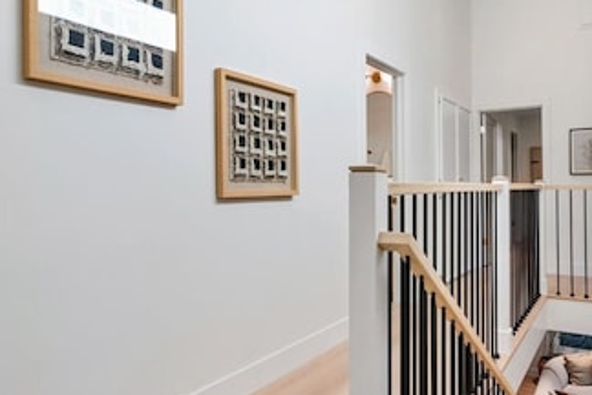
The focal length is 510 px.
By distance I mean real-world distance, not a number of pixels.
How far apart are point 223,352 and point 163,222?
743mm

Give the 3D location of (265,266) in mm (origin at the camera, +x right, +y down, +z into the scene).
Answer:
(-157, 383, 2865)

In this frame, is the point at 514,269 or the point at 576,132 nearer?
the point at 514,269

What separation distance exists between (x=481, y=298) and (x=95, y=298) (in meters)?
2.21

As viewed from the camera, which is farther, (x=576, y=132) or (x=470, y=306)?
(x=576, y=132)

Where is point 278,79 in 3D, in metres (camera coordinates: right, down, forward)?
(-0.09, -0.69, 2.97)

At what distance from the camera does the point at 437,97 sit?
17.6ft

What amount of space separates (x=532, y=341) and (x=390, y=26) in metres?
2.95

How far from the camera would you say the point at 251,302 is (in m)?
2.74

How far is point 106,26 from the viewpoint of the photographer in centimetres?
202

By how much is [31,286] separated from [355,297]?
1.10 meters

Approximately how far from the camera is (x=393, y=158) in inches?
179

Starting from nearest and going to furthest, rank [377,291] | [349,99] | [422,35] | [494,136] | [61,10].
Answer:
[377,291], [61,10], [349,99], [422,35], [494,136]

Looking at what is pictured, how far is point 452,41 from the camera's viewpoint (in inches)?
231

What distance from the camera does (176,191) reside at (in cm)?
234

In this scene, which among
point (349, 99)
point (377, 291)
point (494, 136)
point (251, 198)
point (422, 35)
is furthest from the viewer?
point (494, 136)

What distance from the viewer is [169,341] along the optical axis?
7.47ft

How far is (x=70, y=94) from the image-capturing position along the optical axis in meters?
1.93

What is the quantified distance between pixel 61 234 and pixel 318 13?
224 centimetres

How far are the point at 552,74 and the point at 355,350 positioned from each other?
577 cm

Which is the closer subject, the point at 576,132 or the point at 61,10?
the point at 61,10

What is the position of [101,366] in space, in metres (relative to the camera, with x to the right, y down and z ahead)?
(-0.73, 0.64, 2.00)

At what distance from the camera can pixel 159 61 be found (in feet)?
7.35
